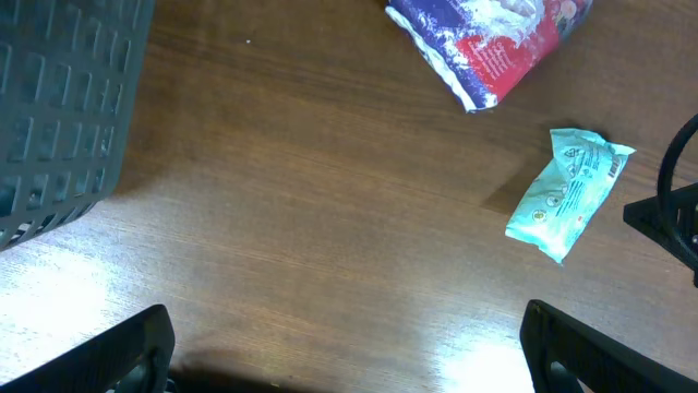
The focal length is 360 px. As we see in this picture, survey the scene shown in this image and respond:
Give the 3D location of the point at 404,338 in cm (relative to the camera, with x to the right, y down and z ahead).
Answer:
(5.7, 15.1, 37.6)

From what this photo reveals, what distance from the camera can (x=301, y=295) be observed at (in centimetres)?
36.9

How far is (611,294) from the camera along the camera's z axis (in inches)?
14.84

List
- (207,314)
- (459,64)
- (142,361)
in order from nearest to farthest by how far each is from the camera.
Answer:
(142,361), (459,64), (207,314)

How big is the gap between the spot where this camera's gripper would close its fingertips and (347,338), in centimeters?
30.3

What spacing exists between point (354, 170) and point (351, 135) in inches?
1.37

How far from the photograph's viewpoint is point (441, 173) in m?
0.359

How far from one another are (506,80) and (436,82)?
0.071 metres

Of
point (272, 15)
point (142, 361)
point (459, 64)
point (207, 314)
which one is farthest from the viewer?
point (207, 314)

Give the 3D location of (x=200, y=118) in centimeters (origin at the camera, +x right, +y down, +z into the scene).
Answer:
(-14.8, -7.8, 34.8)

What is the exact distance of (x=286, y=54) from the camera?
1.126 feet

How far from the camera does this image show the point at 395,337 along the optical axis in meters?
0.376

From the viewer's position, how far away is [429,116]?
1.157 feet

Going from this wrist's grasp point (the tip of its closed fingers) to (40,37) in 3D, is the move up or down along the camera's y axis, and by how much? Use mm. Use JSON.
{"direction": "up", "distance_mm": 129}

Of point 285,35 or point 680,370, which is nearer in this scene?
point 285,35

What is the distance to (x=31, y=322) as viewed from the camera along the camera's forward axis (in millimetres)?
365

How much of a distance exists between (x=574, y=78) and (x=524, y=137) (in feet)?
0.251

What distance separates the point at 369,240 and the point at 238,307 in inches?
6.03

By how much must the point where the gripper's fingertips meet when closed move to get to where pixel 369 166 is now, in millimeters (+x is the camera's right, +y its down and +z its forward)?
(19, -65, 261)

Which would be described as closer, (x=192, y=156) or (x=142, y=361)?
(x=142, y=361)

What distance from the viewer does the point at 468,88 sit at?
306 millimetres

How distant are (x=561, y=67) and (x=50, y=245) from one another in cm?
54.6

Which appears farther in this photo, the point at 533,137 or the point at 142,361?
the point at 533,137

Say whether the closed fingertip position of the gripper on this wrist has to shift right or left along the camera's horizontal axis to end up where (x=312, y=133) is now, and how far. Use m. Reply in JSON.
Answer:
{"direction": "left", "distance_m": 0.037}

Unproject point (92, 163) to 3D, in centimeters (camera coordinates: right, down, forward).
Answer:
(-22.0, -2.9, 29.8)

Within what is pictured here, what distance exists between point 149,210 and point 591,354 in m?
0.381

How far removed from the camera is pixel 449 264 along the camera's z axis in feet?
1.211
